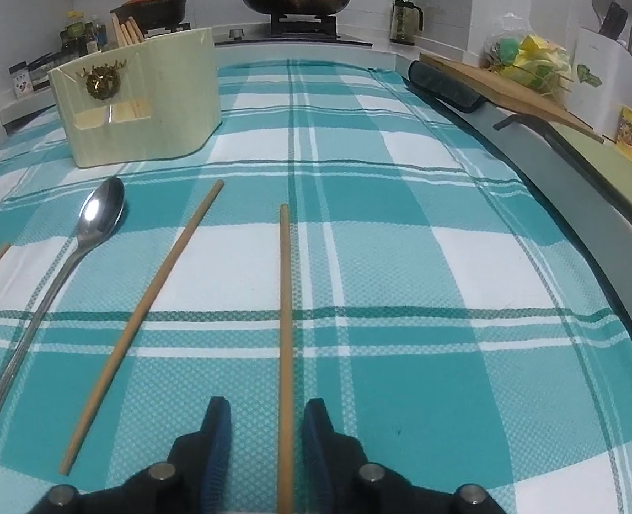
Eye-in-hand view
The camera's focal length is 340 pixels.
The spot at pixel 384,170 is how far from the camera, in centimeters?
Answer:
The spot at pixel 384,170 sits about 29.9 cm away.
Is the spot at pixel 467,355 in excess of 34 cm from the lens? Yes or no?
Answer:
No.
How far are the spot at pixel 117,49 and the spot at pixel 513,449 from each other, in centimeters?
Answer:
Best guess: 39.6 cm.
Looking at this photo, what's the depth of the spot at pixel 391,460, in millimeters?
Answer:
It's roughly 117 mm from the lens.
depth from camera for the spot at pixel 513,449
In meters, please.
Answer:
It's about 0.120 m away.
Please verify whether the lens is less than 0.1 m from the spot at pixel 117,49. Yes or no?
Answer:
No.
